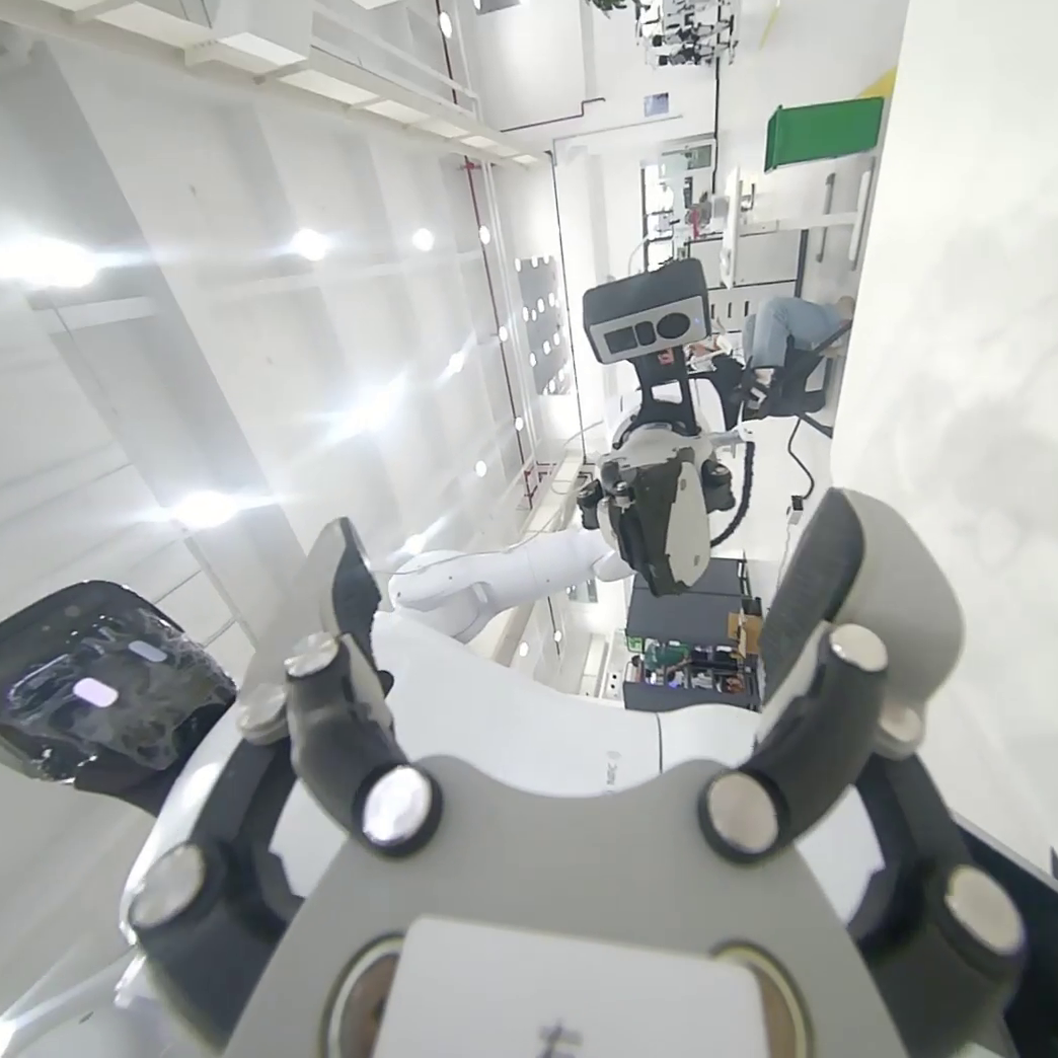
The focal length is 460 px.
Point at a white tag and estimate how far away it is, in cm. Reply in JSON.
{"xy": [474, 989], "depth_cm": 4.5}
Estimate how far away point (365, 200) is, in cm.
477.1
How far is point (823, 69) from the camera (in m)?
2.70
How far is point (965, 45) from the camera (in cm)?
33.5
